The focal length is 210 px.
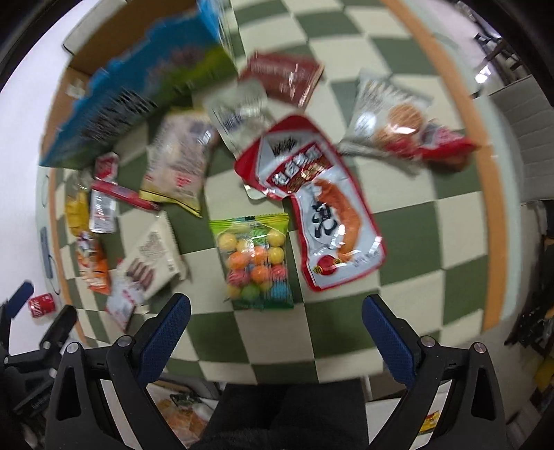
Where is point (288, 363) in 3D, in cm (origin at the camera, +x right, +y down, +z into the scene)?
(1.4, 12.2, 17.7)

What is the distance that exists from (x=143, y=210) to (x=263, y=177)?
13.5cm

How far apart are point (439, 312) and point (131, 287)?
328mm

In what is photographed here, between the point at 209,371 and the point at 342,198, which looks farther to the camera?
the point at 209,371

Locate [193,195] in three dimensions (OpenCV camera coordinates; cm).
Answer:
(-7.3, -3.6, 18.1)

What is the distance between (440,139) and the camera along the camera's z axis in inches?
5.05

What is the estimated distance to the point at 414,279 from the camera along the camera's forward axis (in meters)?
0.147

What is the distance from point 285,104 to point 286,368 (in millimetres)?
241

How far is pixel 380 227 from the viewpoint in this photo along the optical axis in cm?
15.3

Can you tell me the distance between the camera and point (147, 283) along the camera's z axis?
20.0 cm

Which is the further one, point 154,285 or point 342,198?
point 154,285

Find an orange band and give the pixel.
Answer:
[484,173]

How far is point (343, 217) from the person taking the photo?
160 mm

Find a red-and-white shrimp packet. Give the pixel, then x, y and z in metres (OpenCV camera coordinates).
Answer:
(322, 207), at (0.038, -0.021, 0.162)

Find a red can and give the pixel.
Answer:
(41, 304)

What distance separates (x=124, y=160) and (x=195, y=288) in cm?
17.4

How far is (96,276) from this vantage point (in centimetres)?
22.5

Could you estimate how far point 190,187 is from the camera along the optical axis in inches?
7.13

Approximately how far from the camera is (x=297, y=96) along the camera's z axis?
0.157 m
